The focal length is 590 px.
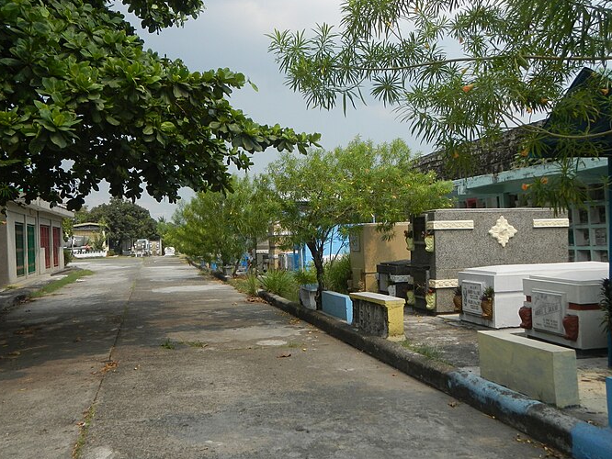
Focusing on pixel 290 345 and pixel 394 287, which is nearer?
pixel 290 345

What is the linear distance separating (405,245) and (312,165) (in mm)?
3927

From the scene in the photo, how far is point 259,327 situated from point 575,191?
7406mm

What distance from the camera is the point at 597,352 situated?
6.22 metres

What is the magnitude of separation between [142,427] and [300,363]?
269cm

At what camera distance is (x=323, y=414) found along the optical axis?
506 centimetres

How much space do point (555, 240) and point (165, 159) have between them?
671cm

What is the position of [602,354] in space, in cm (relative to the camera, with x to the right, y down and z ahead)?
(311, 132, 621)

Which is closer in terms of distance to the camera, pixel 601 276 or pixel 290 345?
pixel 601 276

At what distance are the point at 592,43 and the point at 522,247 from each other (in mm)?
7104

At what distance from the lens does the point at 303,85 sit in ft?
14.7

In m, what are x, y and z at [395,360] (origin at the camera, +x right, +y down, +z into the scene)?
(1.03, 1.51, 6.78)

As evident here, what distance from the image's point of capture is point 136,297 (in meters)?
16.3

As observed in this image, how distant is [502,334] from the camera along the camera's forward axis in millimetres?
5260

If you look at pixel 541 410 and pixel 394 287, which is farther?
pixel 394 287

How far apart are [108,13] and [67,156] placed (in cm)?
302

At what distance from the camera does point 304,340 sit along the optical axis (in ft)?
29.0

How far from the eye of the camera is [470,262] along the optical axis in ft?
32.4

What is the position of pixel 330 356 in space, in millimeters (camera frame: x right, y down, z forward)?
(313, 1642, 7580)

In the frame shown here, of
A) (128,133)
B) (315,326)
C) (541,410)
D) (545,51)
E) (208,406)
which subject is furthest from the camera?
(315,326)

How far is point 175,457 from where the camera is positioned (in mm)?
4095

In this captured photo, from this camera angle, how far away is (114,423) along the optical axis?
16.1 feet

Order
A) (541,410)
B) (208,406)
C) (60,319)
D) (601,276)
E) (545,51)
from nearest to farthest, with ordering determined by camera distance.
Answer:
(545,51) → (541,410) → (208,406) → (601,276) → (60,319)
